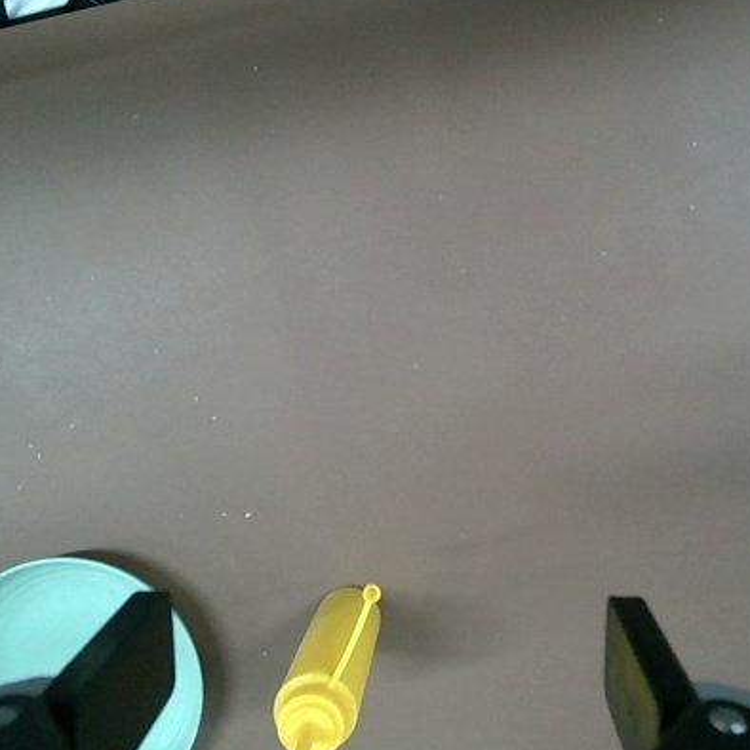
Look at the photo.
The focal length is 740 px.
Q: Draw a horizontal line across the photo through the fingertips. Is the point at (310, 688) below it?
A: Yes.
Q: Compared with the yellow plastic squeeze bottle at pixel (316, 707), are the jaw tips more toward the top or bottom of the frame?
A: Top.
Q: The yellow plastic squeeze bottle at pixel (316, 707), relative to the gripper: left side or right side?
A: Left.
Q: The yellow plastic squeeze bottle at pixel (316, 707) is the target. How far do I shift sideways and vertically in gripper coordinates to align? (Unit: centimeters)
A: Left: 5.9 cm / down: 16.8 cm.
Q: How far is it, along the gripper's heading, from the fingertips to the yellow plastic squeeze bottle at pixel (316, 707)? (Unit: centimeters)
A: Around 22.3 cm.
